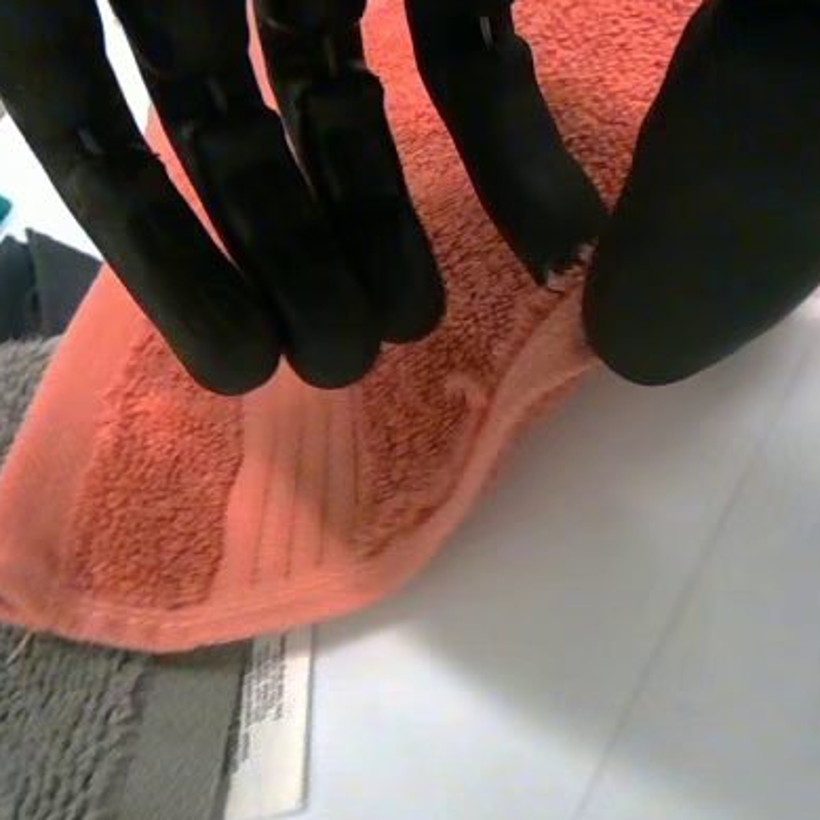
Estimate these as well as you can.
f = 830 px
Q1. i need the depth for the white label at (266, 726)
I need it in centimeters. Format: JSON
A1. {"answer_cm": 14.2}

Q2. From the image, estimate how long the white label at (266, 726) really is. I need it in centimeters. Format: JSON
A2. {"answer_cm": 3.0}

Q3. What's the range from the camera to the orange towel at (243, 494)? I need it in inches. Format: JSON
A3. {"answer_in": 6.1}

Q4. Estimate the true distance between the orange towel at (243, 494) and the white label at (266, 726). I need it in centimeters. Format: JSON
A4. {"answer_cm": 4.1}

